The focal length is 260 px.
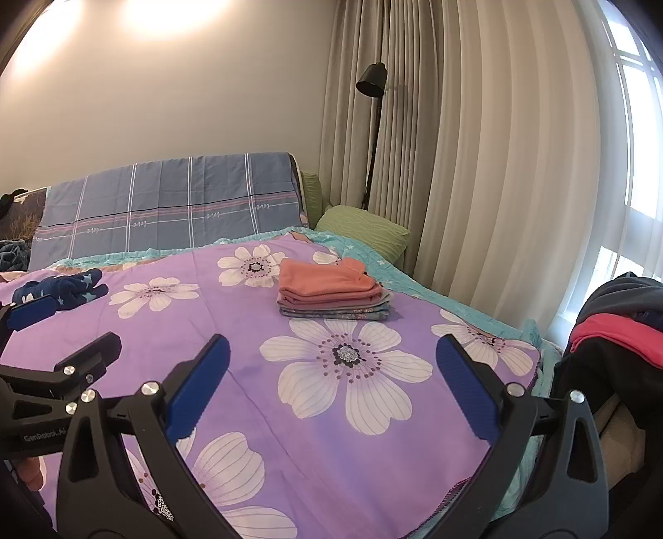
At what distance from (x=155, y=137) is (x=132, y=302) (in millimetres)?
1119

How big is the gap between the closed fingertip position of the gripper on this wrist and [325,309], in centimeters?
33.6

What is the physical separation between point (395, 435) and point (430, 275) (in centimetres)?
93.6

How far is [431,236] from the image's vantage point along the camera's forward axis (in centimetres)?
104.7

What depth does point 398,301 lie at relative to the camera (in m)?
0.574

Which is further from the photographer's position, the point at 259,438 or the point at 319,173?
the point at 319,173

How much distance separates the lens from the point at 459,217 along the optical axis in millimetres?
938

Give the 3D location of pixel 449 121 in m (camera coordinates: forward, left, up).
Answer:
(0.870, -0.490, 0.590)

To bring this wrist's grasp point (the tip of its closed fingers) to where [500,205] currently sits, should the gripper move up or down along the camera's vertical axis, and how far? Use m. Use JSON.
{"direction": "up", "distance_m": 0.240}

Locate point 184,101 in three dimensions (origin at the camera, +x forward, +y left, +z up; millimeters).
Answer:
(1048, 840, 913)

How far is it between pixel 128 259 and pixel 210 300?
64.8 centimetres

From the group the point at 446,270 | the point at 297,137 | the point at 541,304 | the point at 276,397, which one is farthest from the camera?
the point at 297,137

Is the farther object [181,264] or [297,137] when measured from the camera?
[297,137]

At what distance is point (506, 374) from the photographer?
32.0cm

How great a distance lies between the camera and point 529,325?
40.7 cm

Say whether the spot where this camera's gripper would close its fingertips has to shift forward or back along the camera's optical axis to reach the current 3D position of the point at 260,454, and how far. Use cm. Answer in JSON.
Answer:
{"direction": "forward", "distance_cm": 7.9}

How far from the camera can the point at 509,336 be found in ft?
1.489

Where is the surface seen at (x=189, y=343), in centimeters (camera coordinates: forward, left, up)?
(34.9, 23.1, -13.1)

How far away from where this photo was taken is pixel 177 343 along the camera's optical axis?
346mm

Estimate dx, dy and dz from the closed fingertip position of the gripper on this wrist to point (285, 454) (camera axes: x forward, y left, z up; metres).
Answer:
(0.083, 0.052, -0.169)

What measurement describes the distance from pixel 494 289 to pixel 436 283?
29.6cm

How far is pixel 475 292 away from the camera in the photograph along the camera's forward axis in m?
0.869

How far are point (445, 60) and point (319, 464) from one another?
132.4 cm

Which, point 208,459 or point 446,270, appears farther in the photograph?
point 446,270

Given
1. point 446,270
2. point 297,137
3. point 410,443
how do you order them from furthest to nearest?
point 297,137 → point 446,270 → point 410,443

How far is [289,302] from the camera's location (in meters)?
0.448

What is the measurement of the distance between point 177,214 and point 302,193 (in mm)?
671
